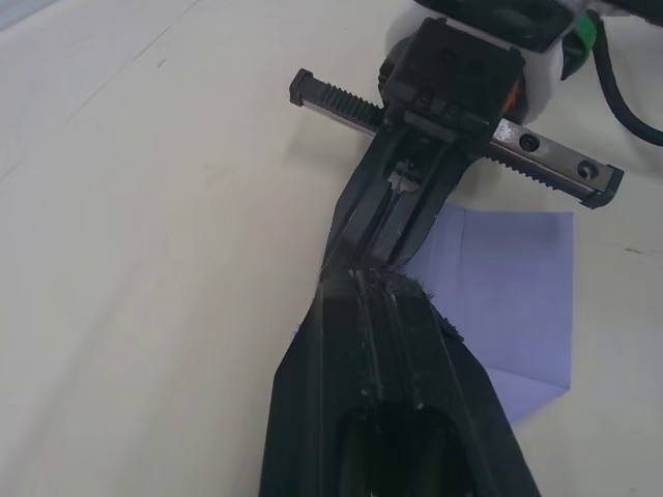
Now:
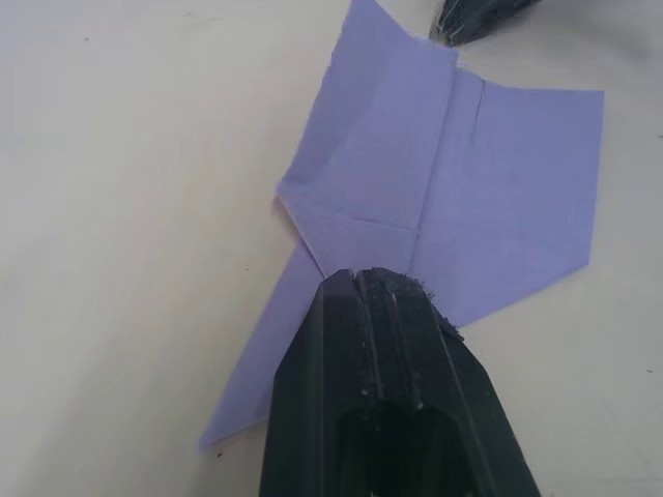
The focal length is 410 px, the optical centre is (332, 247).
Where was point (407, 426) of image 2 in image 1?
on the gripper
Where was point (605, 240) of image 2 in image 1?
[592, 345]
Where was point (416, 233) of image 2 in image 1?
hidden
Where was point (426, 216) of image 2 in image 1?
hidden
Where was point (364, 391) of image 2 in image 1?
on the gripper
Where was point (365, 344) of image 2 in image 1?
on the gripper
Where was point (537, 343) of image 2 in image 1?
[538, 452]
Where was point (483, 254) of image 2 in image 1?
hidden
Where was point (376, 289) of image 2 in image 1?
on the gripper
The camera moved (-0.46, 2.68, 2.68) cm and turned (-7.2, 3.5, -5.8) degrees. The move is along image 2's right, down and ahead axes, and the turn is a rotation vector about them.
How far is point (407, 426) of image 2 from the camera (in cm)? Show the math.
Same point in image 1: it moves with the camera, so can't triangulate
Estimated depth ≈ 5.5 cm
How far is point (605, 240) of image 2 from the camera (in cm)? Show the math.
Same point in image 1: (592, 345)
Lens distortion: small
With the camera's turn undone = (592, 345) rotated by (7.2, -3.5, 5.8) degrees = (544, 312)
Parallax in y = 312 - 240 = 72 px
Pixels from centre = 312 - 247 = 65 px
Depth = (focal length × move down - pixels from centre × move ahead) / parallax = (410 × 2.68 - 65 × 2.68) / 72 = (1098.8 - 174.2) / 72 = 924.6 / 72 = 12.8 cm
